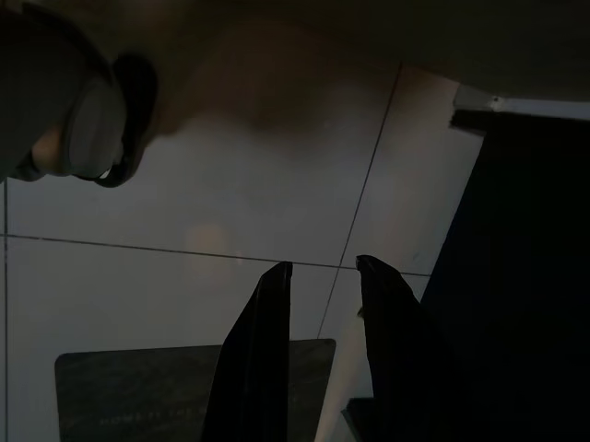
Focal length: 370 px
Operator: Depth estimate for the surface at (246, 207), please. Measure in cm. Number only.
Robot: 62.4
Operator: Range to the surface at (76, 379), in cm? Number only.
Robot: 65.1
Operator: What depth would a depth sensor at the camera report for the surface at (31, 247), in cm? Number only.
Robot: 55.6
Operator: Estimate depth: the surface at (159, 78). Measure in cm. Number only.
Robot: 51.1
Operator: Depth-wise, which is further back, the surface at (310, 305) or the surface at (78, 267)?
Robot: surface at (310, 305)
